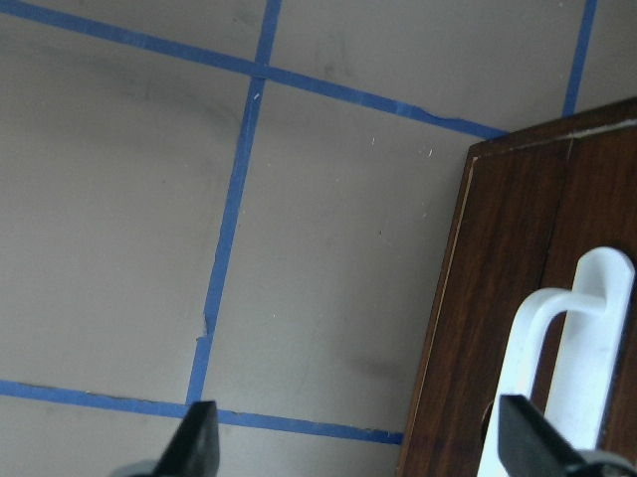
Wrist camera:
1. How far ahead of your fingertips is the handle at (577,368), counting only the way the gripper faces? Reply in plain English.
Looking down the gripper's axis, the fingertips are behind the handle at (577,368) by 2.9 centimeters.
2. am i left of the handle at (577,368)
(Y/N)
Y
